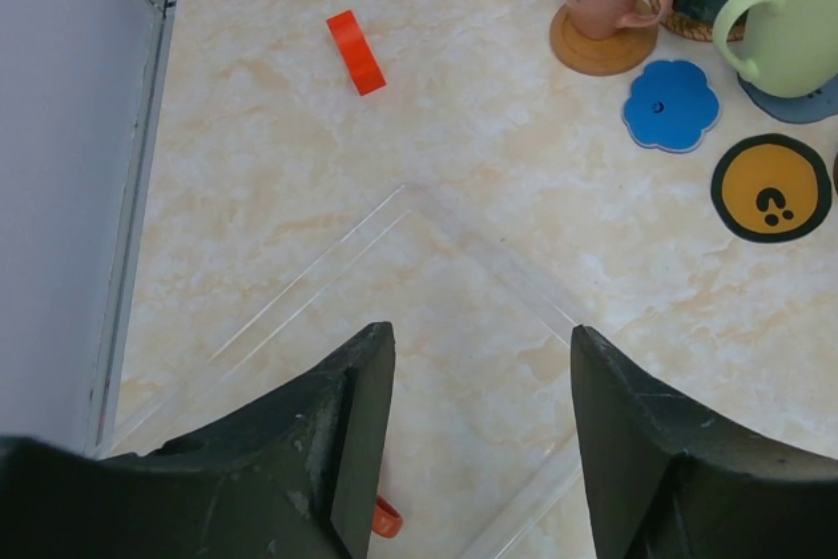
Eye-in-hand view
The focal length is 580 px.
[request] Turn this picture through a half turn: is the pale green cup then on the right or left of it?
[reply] Left
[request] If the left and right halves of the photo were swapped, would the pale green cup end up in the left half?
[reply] Yes
